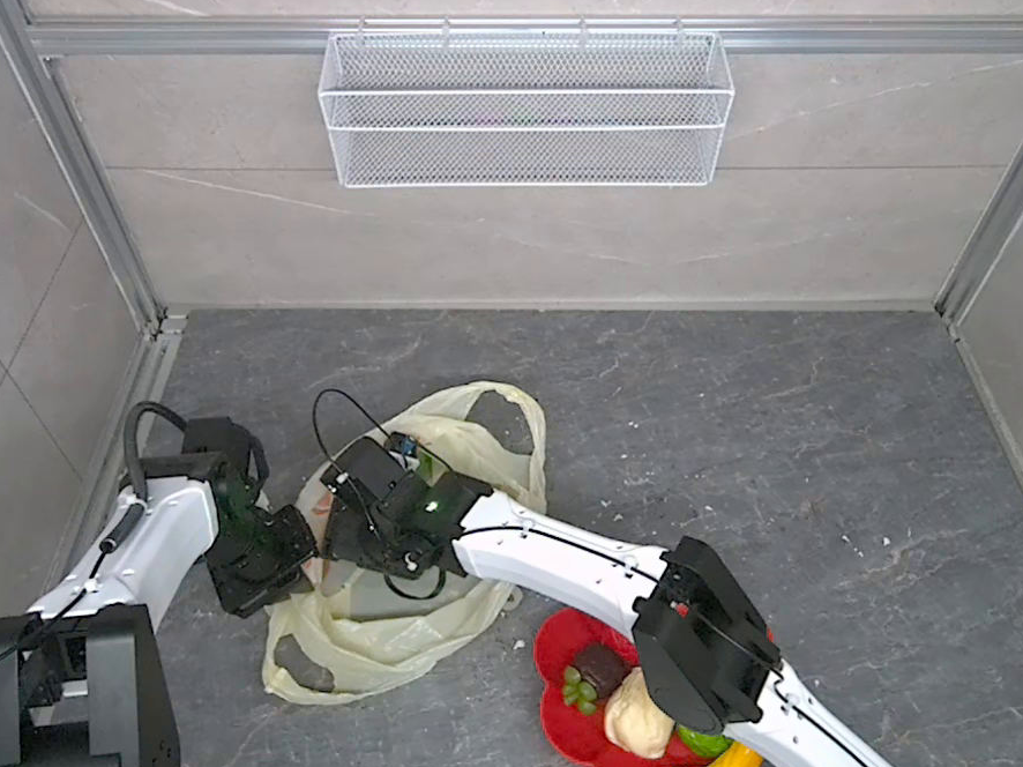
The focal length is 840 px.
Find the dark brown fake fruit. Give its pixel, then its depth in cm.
(604, 664), 84.0 cm
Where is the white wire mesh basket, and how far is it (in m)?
(390, 121), 0.952 m
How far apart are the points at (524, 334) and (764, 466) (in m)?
0.376
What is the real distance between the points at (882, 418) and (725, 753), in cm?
53.4
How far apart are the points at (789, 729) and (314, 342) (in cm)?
80.4
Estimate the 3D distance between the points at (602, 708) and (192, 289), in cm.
82.6
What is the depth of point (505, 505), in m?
0.715
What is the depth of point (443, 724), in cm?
86.1
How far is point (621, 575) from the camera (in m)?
0.635
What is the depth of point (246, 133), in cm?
103.8
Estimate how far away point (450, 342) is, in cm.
118.8
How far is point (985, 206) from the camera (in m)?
1.131
